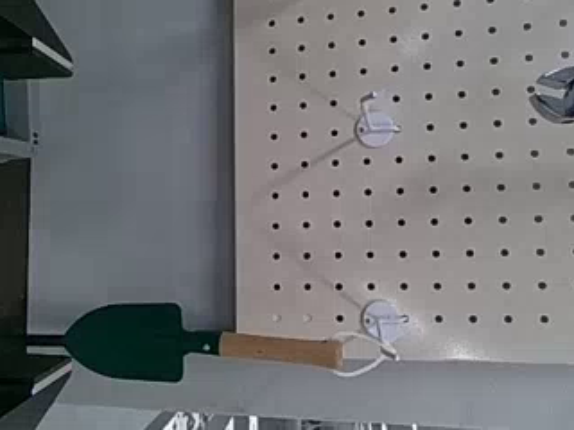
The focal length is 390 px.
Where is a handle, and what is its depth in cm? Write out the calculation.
Location: (318, 353)
Edges: (219, 346), (341, 355)
Size in pixels = √((341 − 219)² + (355 − 346)²) = 122 px
Physical size ≈ 8.8 cm
Distance from the camera = focal length × physical size ÷ size in pixels = 390 × 8.8 ÷ 122 = 28.1 cm
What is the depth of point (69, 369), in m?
0.126
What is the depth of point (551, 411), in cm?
35.6
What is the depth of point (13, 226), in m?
0.435
